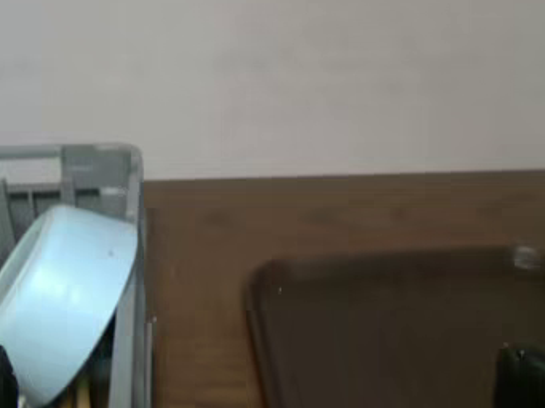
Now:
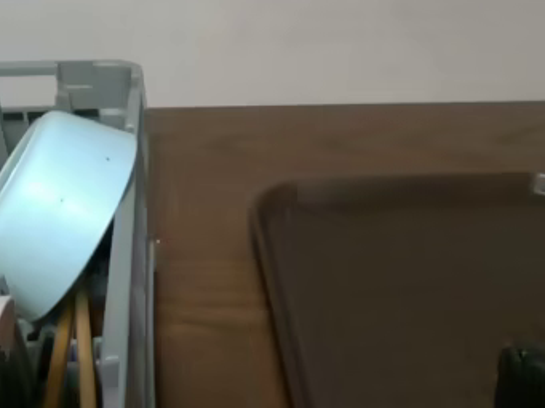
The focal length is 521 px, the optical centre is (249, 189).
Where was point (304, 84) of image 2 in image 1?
[294, 157]
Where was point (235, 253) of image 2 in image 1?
[229, 331]
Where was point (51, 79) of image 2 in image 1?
[55, 161]
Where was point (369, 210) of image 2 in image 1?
[357, 285]
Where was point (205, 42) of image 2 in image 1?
[200, 120]
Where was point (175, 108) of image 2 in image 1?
[171, 181]
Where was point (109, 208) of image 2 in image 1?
[113, 301]
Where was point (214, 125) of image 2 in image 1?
[209, 199]
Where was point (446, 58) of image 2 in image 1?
[428, 132]
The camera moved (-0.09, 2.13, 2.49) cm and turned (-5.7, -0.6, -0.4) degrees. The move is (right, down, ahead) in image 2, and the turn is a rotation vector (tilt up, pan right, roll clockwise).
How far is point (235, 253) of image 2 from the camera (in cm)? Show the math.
Match in image 1: (229, 331)
Lens distortion: small
With the camera's turn undone = (229, 331) rotated by (5.7, 0.6, 0.4) degrees = (234, 276)
Disparity in y = 276 - 253 = 23 px
Pixels from centre = 276 - 189 = 87 px
Depth = (focal length · move down - pixels from centre · move ahead) / disparity = (521 · 2.13 - 87 · 2.49) / 23 = (1109.73 - 216.63) / 23 = 893.1 / 23 = 38.8 cm
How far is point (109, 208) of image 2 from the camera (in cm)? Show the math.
Match in image 1: (113, 301)
Lens distortion: small
With the camera's turn undone = (113, 301) rotated by (5.7, 0.6, 0.4) degrees = (120, 247)
Disparity in y = 247 - 208 = 39 px
Pixels from centre = 247 - 189 = 58 px
Depth = (focal length · move down - pixels from centre · move ahead) / disparity = (521 · 2.13 - 58 · 2.49) / 39 = (1109.73 - 144.42) / 39 = 965.31 / 39 = 24.8 cm
